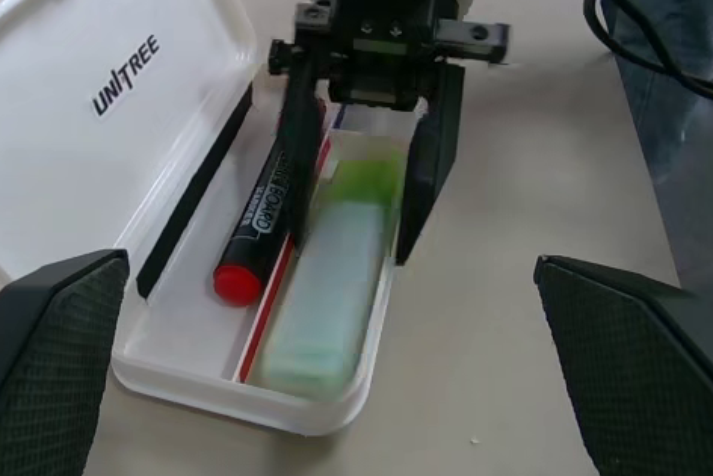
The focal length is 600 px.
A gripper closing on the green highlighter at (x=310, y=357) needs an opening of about 3.0 cm.
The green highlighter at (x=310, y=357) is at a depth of 18.7 cm.
